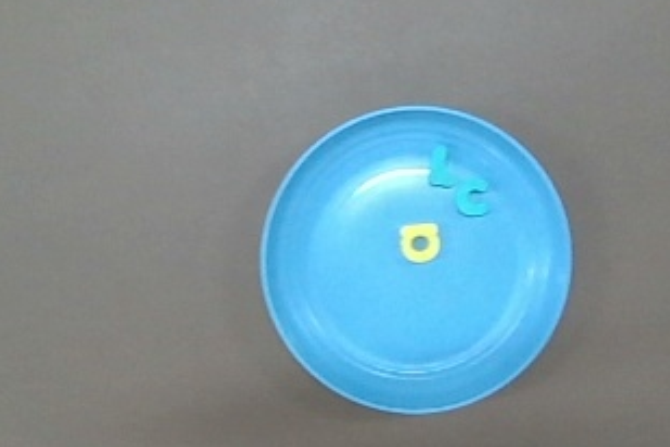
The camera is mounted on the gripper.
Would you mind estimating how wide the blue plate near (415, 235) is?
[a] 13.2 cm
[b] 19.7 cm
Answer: [b] 19.7 cm
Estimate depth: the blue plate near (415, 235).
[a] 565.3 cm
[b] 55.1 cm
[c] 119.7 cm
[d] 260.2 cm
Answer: [b] 55.1 cm
